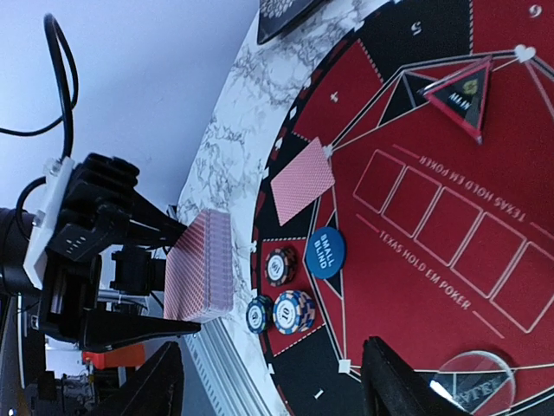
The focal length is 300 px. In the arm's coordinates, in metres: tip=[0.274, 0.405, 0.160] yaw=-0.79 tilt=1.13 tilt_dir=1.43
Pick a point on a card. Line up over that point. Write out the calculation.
Card: at (303, 180)
Spot straight below the gripper: (435, 321)
Offset right in the picture ≈ -0.124 m
Offset up in the picture ≈ 0.151 m
Picture right, in the arm's axes = (cos(yaw), sin(yaw)) = (cos(-0.79), sin(-0.79)) = (0.704, -0.710)
Picture up, in the arm's axes = (-sin(yaw), cos(yaw)) = (0.710, 0.704)
Move = offset right × picture right + offset up × picture up = -0.124 × (0.704, -0.710) + 0.151 × (0.710, 0.704) = (0.020, 0.194) m
Goal = tip + move = (0.274, 0.405) + (0.020, 0.194) = (0.294, 0.599) m
Length of the move = √(0.020² + 0.194²) = 0.195 m
Lined up before moving (within 0.02 m)? 0.195 ≥ 0.02, so no
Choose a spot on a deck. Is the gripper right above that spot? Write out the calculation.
Deck: at (199, 264)
Spot straight below the gripper: (435, 321)
Offset right in the picture ≈ -0.073 m
Offset up in the picture ≈ 0.041 m
Picture right, in the arm's axes = (cos(yaw), sin(yaw)) = (cos(-0.79), sin(-0.79)) = (0.704, -0.710)
Picture up, in the arm's axes = (-sin(yaw), cos(yaw)) = (0.710, 0.704)
Move = offset right × picture right + offset up × picture up = -0.073 × (0.704, -0.710) + 0.041 × (0.710, 0.704) = (-0.022, 0.081) m
Goal = tip + move = (0.274, 0.405) + (-0.022, 0.081) = (0.252, 0.486) m
Length of the move = √((-0.022)² + 0.081²) = 0.084 m
Lined up (within 0.02 m)? 0.084 ≥ 0.02, so no
